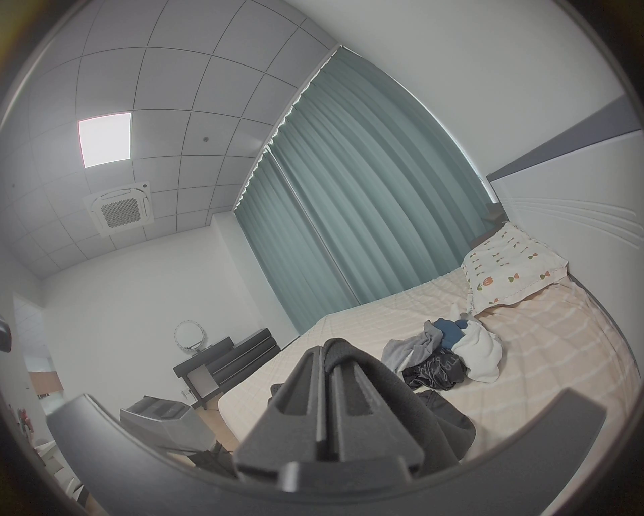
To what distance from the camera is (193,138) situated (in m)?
1.488

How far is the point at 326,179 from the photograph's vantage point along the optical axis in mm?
1886

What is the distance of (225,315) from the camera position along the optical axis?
280.5cm

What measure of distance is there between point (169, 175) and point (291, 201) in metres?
1.730

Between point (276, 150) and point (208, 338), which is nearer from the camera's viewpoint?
point (276, 150)

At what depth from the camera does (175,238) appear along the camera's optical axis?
2.749 metres

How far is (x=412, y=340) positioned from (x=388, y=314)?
582 mm

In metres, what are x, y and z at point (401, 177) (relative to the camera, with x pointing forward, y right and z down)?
(1.421, 0.736, -0.739)

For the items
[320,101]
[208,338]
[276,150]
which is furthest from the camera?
[208,338]

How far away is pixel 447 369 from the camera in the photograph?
14.19 inches

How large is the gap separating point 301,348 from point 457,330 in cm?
123.3

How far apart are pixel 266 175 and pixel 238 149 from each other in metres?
0.568

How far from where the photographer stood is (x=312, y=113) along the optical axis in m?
1.702

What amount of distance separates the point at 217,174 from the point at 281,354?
8.534ft

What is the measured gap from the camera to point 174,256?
2.629m

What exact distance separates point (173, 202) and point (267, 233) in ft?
5.387

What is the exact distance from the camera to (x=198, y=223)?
300.3 cm

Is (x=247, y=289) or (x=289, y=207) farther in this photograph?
(x=247, y=289)

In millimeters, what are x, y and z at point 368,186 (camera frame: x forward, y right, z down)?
(1638, 472, -711)

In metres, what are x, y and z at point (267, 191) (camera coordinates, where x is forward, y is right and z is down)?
(2.558, -0.830, -1.032)

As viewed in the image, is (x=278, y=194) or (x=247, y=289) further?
(x=247, y=289)

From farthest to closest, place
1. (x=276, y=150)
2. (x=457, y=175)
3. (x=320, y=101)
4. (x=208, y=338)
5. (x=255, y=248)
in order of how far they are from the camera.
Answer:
(x=255, y=248)
(x=208, y=338)
(x=276, y=150)
(x=320, y=101)
(x=457, y=175)

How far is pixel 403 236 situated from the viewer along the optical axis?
158.1 cm
